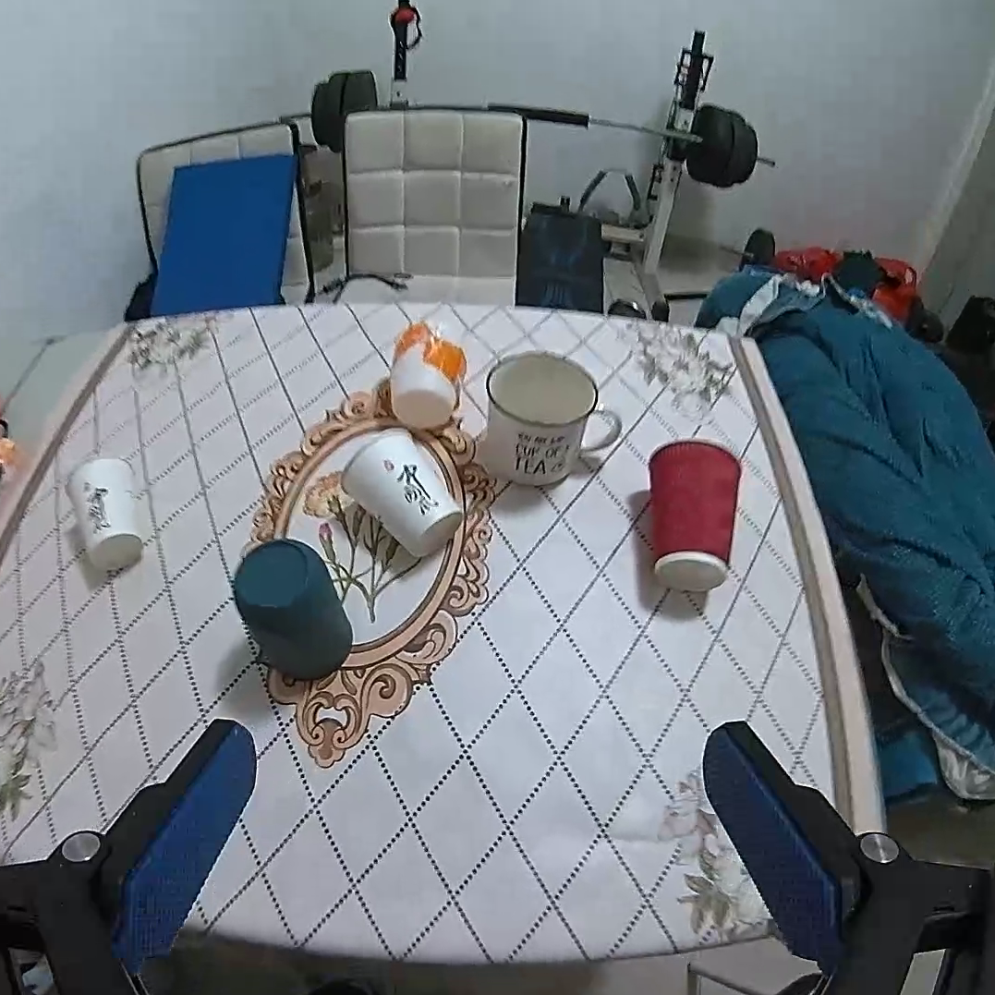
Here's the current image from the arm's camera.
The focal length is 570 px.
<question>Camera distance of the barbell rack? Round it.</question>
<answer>1.52 m.</answer>
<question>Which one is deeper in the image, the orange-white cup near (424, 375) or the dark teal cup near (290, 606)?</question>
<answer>The orange-white cup.</answer>
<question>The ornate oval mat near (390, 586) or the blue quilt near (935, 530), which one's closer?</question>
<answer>The ornate oval mat.</answer>
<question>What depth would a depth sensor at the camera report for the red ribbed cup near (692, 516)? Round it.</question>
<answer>0.42 m.</answer>
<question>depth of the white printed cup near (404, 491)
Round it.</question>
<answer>0.43 m.</answer>
